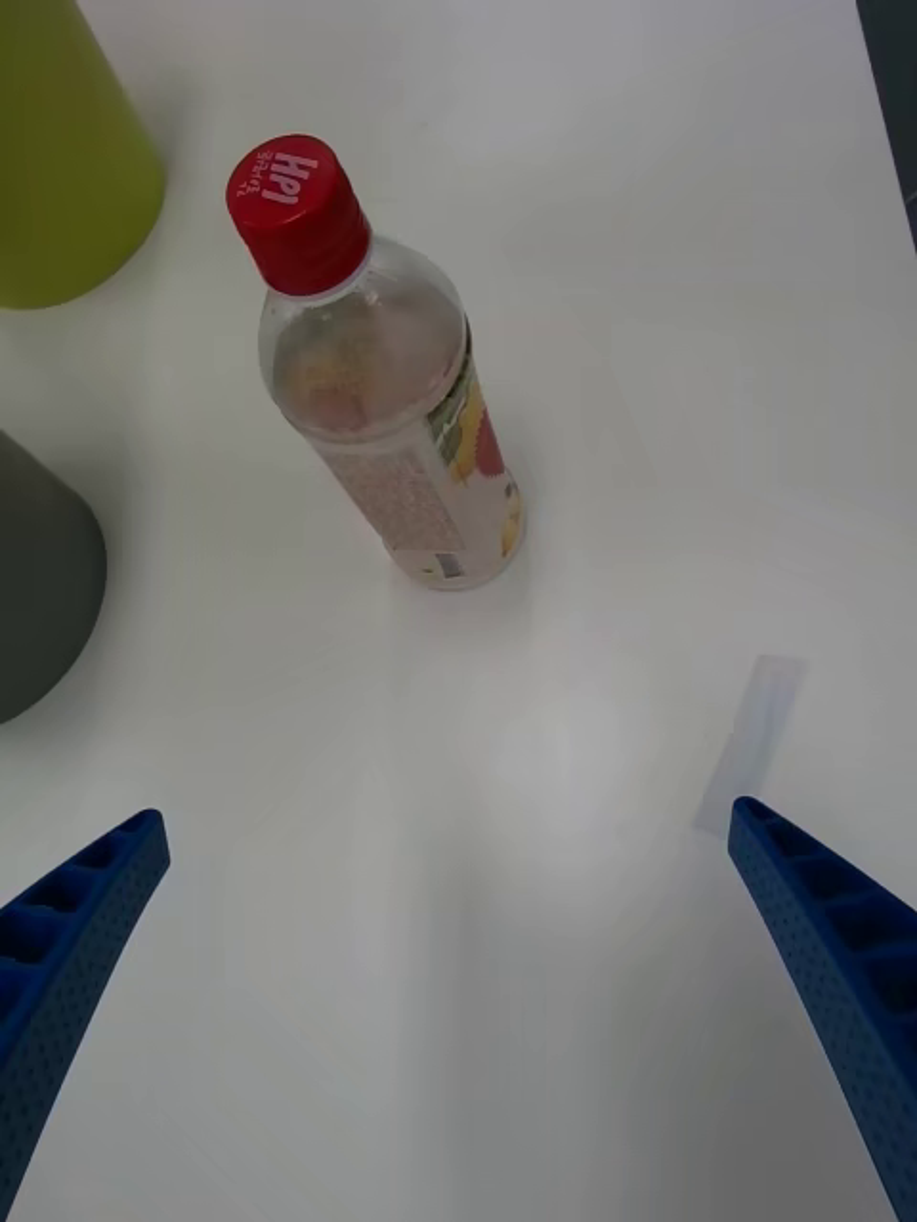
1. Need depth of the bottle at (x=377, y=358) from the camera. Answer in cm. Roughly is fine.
It's 21 cm away.
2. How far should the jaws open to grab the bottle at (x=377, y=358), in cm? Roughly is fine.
The bottle at (x=377, y=358): about 6 cm.
